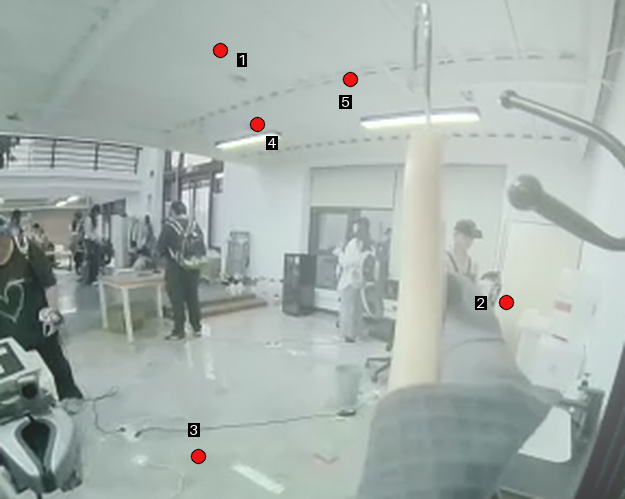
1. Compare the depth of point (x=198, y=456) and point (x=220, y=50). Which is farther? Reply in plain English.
Point (x=220, y=50), by depth.
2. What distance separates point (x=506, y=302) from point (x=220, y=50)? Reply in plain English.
Estimated: 3.72 metres.
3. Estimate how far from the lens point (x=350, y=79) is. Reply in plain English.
Roughly 3.21 metres from the viewpoint.
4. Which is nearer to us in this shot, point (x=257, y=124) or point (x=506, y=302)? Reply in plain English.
Point (x=506, y=302), it seems.
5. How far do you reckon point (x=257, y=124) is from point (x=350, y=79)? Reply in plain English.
It's about 1.71 metres.
